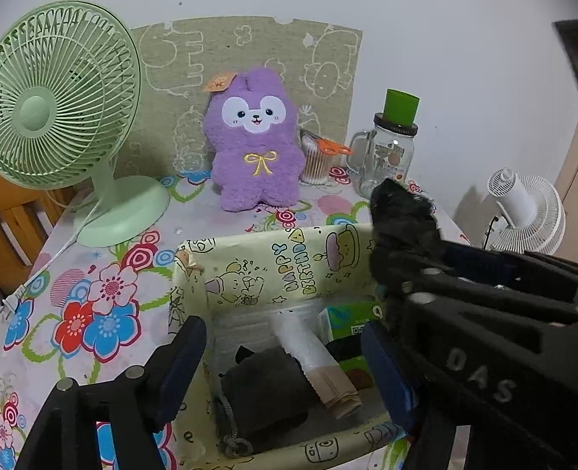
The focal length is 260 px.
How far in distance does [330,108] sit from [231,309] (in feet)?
1.29

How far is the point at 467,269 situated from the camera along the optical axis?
0.12 metres

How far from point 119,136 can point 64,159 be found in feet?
0.22

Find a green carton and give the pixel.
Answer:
[358, 320]

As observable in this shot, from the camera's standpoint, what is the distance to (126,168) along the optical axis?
42.0 cm

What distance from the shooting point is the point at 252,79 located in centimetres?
35.4

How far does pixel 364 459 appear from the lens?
147mm

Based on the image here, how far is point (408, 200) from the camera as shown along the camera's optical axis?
14.0cm

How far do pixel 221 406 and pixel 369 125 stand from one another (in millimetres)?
518

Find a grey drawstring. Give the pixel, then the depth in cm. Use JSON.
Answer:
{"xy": [231, 443], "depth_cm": 12.1}

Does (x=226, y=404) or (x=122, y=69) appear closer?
(x=226, y=404)

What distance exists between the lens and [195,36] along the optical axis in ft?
1.01

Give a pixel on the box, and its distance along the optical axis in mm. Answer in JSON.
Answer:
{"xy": [279, 248], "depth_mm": 200}

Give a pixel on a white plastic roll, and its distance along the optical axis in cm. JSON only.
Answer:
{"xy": [313, 350], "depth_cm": 16.8}

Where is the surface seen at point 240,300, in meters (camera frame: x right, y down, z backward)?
(-0.043, 0.058, -0.224)

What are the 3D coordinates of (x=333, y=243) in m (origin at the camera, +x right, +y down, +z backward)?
(0.037, 0.006, -0.213)

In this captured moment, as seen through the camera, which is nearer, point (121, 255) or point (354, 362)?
point (354, 362)

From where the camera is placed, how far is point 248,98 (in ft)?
1.12

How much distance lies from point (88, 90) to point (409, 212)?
277mm

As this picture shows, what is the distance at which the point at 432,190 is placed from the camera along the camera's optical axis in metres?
0.63
